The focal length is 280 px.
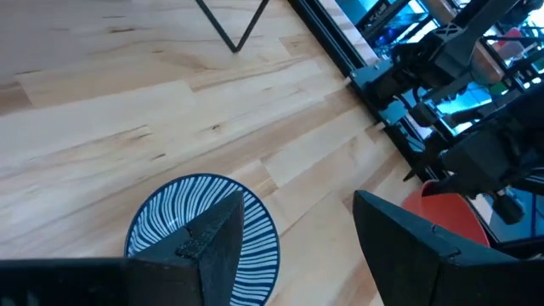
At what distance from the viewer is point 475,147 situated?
305 millimetres

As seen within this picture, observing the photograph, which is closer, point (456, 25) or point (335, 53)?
point (456, 25)

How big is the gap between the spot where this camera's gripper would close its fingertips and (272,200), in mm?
227

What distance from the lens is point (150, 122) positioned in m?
0.295

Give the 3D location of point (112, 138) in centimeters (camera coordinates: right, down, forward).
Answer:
(-15.8, -1.6, 26.7)

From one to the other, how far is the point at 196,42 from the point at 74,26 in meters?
0.143

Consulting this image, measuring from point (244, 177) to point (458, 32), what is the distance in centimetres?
39.7

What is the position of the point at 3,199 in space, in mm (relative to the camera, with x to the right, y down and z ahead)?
(-203, 33, 204)

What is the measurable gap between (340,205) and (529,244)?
0.341 meters

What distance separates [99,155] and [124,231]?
0.075 m

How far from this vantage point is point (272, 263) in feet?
0.766

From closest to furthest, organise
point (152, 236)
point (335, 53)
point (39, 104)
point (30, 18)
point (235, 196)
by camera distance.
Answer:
point (235, 196) < point (152, 236) < point (39, 104) < point (30, 18) < point (335, 53)

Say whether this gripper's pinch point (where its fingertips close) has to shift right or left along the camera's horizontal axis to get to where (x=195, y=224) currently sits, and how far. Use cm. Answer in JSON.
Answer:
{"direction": "left", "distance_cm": 3.2}

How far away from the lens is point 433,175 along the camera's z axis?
1.731 feet

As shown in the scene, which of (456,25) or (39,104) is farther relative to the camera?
(456,25)

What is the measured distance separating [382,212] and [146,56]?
341 millimetres

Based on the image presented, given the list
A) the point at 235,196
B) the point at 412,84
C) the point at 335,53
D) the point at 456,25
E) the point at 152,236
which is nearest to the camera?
the point at 235,196

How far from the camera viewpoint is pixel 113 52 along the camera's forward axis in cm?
31.0

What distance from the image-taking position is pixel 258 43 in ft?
1.530

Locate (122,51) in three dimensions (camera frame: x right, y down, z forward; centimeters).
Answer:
(-17.7, -12.1, 31.8)

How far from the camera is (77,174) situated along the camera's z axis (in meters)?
0.237

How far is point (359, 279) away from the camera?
0.347m

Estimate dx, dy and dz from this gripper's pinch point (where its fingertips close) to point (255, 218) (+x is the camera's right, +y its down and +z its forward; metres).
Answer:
(-0.028, 0.039, 0.143)

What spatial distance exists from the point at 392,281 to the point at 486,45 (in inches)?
80.44

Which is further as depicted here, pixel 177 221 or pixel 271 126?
pixel 271 126

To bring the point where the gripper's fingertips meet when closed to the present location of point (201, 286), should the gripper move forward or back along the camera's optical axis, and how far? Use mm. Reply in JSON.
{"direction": "back", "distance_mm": 49}

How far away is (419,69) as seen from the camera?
456 millimetres
